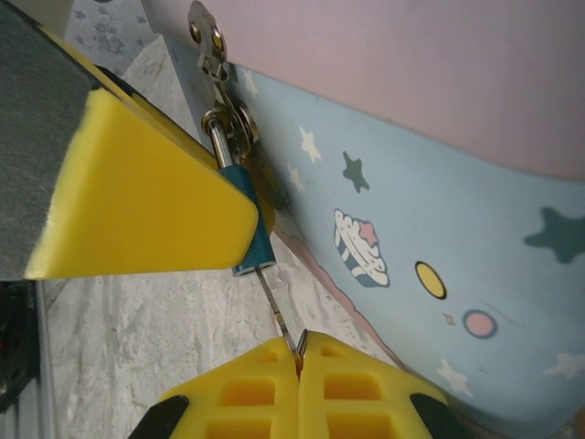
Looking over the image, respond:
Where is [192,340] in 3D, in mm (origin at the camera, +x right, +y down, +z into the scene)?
(-62, 74, 218)

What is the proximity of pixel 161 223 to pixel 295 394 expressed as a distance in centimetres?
4.1

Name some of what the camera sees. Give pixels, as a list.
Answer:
- key [270, 295]

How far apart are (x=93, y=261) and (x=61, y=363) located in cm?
29.7

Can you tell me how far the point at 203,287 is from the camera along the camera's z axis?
0.23 m

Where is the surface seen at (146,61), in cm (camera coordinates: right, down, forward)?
(-20.6, -22.2, 49.6)

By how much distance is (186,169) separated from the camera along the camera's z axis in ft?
0.22

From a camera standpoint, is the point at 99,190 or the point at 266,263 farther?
the point at 266,263

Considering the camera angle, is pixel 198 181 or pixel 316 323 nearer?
pixel 198 181

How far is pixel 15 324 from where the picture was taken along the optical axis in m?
0.35

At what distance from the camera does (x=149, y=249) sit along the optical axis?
2.64 inches

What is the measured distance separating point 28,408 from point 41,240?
326 millimetres

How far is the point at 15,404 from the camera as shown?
30.5 cm

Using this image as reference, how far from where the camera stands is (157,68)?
46.2 centimetres

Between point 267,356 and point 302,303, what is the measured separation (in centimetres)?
10.6

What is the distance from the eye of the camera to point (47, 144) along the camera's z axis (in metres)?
0.06

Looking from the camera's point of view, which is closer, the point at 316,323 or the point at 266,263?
the point at 266,263

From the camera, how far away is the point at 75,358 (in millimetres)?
283
